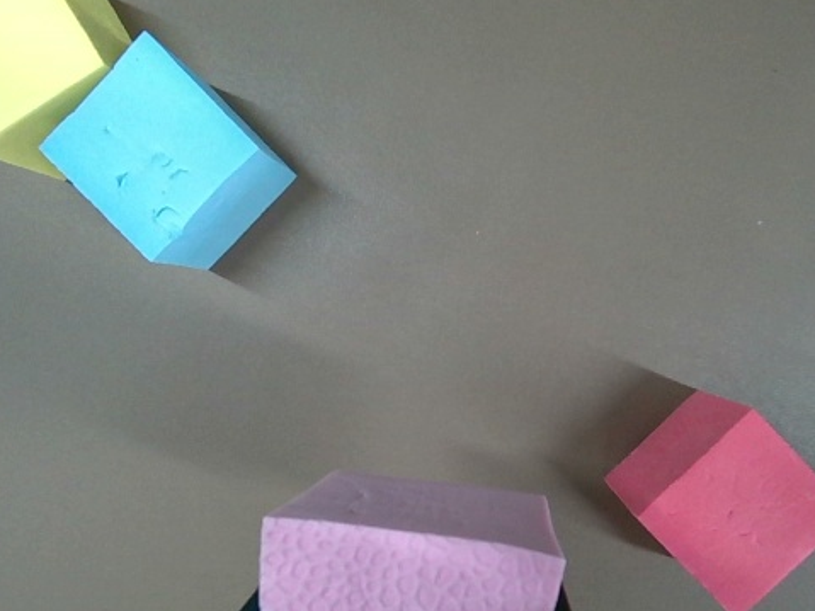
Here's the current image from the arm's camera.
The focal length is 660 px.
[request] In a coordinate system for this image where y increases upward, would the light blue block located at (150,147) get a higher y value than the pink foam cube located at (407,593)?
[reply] yes
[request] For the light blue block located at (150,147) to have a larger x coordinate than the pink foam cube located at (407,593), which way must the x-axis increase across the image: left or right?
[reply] left
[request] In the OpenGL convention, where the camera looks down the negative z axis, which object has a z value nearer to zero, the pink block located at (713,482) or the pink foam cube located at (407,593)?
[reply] the pink foam cube
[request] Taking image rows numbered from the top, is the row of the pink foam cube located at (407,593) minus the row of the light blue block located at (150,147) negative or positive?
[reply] positive
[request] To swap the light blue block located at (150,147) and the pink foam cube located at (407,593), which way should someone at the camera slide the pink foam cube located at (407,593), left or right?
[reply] left
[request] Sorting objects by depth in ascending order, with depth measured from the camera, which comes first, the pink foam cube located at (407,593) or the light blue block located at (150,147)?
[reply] the pink foam cube
